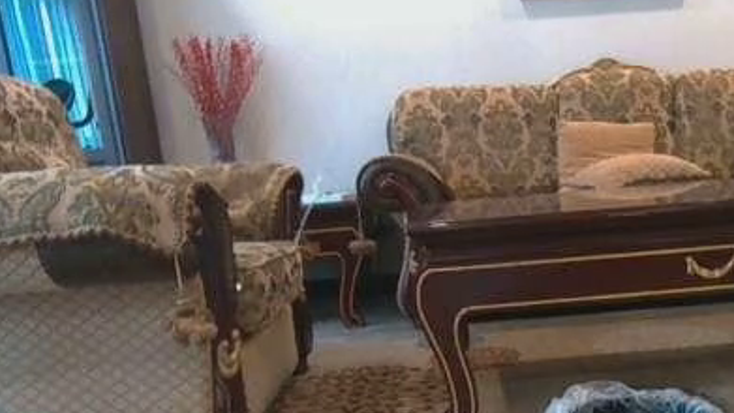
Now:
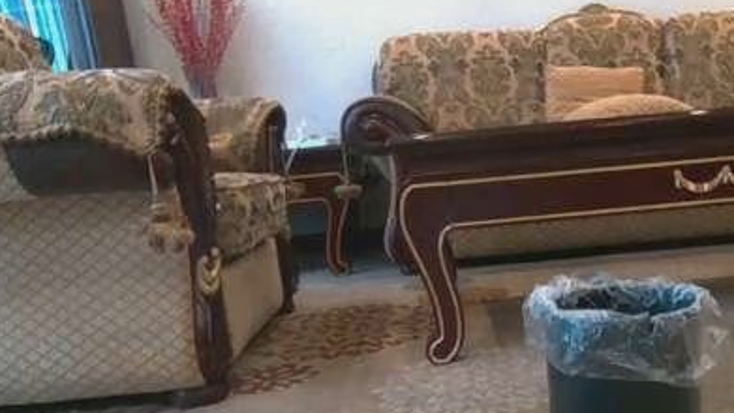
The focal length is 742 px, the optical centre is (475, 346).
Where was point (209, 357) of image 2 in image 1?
out of view
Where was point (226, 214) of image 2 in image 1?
[246, 294]
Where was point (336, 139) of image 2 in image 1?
[352, 196]
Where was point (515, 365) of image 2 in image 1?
out of view
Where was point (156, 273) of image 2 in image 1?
[178, 358]
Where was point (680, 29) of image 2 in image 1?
[691, 86]
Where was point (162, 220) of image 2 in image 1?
[186, 315]
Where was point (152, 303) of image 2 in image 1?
[174, 386]
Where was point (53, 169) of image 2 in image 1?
[82, 265]
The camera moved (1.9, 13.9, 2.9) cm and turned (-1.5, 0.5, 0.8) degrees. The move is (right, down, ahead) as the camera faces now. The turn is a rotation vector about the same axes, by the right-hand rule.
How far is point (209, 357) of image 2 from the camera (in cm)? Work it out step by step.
Match in image 1: out of view, so can't triangulate
Depth ≈ 152.7 cm
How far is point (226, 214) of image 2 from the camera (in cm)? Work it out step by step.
Match in image 1: (246, 294)
Lens distortion: small
With the camera's turn undone = (246, 294) rotated by (1.5, -0.5, -0.8) degrees = (238, 278)
Parallax in y = 278 - 214 = 64 px
Pixels from centre = 278 - 346 = -68 px
Depth = (focal length · move down - pixels from centre · move ahead) / parallax = (742 · 13.9 - (-68) · 2.9) / 64 = (10313.8 - (-197.2)) / 64 = 10511 / 64 = 164.2 cm
